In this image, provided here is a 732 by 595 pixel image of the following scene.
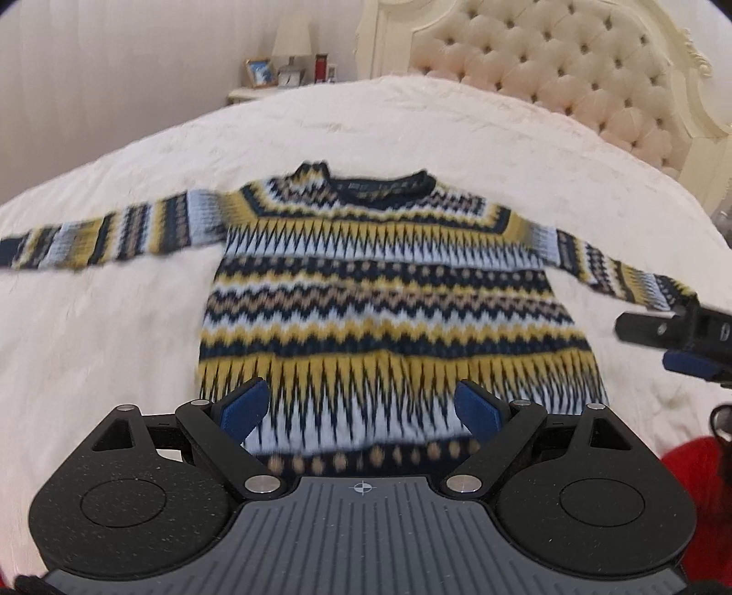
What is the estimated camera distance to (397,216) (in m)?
0.461

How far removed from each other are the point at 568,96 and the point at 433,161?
0.942 m

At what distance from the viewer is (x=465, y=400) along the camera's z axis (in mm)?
123

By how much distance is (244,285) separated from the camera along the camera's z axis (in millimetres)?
329

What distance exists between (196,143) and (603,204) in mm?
912

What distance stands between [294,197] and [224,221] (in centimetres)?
11.4

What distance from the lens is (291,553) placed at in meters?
0.044

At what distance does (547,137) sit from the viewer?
0.856 meters

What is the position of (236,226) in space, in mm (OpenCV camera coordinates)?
(-154, -102, 399)

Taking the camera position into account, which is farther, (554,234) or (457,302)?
(554,234)

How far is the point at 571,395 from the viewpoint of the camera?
26.6 centimetres

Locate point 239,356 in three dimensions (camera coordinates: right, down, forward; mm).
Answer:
(-102, 40, 273)

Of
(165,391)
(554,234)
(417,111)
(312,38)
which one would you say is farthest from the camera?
(312,38)

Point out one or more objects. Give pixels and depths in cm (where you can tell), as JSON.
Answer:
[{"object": "white bed", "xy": [114, 330], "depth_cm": 27.4}, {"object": "small knitted sweater", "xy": [389, 293], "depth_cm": 33.5}, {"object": "nightstand", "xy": [256, 94]}, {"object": "tufted cream headboard", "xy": [572, 78], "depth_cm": 91.3}]

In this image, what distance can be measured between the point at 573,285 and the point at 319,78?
1555mm

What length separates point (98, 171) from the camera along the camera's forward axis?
0.476 meters

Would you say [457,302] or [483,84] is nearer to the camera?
[457,302]

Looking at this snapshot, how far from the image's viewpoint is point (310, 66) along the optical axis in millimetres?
1380
